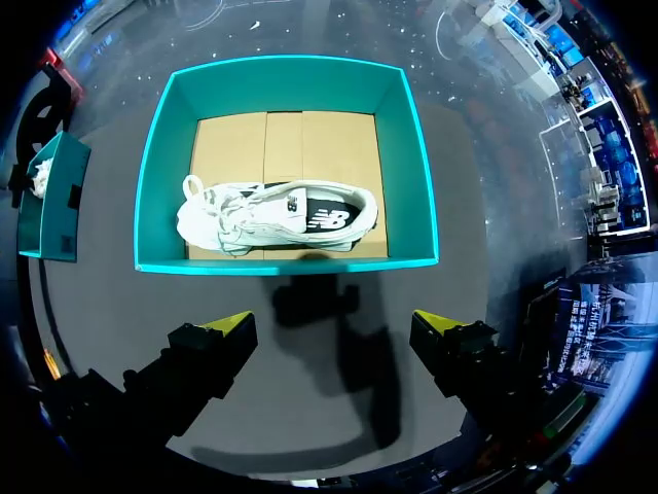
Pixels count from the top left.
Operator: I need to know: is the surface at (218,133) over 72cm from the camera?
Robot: No
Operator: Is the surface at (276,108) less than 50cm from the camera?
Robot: Yes
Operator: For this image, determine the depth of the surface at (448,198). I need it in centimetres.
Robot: 41.1cm.
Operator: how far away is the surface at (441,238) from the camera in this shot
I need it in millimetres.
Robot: The surface at (441,238) sits about 399mm away.
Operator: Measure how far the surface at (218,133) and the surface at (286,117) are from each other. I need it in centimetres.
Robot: Best guess: 13.1cm.
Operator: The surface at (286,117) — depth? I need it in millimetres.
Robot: Around 356mm.
